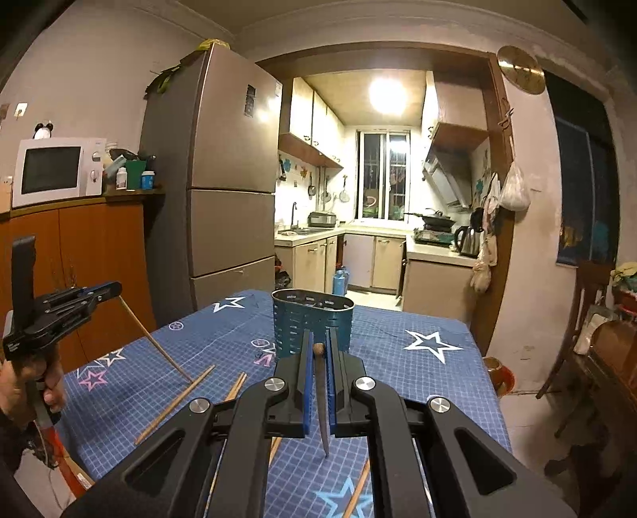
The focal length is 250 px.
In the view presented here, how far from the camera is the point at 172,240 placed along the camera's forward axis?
899mm

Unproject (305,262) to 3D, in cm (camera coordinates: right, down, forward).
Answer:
(-9.4, -7.0, 198.0)

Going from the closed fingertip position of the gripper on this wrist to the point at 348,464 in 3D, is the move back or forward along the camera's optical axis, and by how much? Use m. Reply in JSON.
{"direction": "forward", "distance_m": 0.104}

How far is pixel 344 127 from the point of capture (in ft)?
10.175

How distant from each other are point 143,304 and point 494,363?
1744mm

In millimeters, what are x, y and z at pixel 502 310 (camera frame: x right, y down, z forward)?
(1015, 213, 1059)

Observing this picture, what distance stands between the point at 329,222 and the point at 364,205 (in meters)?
0.684

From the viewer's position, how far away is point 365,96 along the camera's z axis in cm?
211.0

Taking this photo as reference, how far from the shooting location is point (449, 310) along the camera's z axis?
144.9 centimetres

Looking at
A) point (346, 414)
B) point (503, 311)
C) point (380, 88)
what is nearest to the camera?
point (346, 414)

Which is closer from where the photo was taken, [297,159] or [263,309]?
[263,309]

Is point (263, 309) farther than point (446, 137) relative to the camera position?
No

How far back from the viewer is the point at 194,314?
64.3 cm

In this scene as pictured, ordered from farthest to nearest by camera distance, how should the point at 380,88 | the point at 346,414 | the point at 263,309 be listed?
the point at 380,88 → the point at 263,309 → the point at 346,414

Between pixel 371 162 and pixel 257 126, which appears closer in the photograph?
pixel 257 126

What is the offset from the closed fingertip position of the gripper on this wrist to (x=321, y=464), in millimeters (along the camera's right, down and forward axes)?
(4, 201, 104)

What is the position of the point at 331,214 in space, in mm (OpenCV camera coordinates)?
(180, -747, 3149)

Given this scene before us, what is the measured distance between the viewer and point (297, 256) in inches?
71.83

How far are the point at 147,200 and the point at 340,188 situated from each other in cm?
284.6

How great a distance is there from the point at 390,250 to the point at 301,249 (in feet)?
4.608

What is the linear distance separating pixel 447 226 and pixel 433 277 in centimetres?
72.9

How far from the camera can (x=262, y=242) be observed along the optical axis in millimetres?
1238

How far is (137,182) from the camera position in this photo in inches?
29.84

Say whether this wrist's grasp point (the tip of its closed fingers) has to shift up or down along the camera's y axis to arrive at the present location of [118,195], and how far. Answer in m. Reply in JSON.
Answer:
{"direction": "up", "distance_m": 0.327}

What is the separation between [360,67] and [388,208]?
2.291m

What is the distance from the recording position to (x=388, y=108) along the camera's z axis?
7.710 ft

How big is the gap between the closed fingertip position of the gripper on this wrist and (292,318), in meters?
0.290
